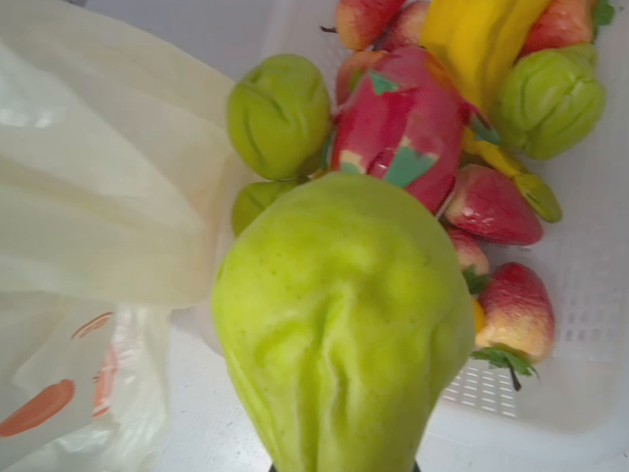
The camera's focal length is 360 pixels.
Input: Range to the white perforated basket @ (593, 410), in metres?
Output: 0.188 metres
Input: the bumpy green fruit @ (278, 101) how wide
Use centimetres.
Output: 6.7 centimetres
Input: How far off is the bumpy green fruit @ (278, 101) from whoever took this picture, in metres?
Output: 0.229 metres
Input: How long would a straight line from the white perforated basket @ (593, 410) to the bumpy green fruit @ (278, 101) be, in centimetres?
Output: 23.7 centimetres
